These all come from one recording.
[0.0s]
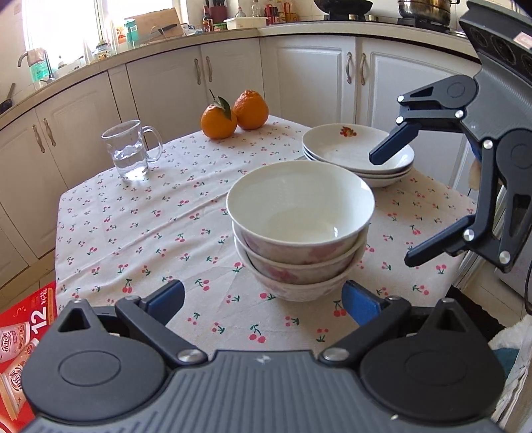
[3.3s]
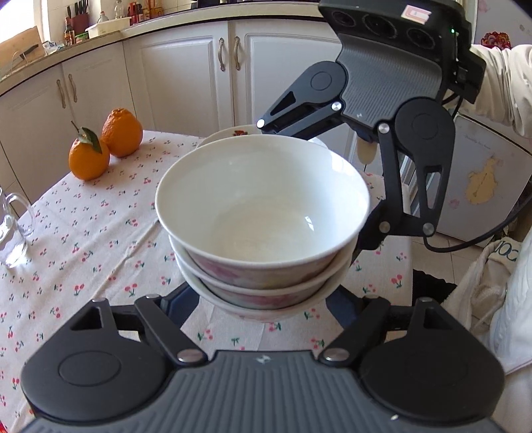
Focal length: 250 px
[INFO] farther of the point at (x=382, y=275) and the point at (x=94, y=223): the point at (x=94, y=223)
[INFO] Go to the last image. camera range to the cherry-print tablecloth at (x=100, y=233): 270 millimeters
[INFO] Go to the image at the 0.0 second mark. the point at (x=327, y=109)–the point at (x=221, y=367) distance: 1234 millimeters
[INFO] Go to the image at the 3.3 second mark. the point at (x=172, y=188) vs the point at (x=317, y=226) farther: the point at (x=317, y=226)
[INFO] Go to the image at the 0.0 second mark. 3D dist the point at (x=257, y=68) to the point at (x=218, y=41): 305 millimeters
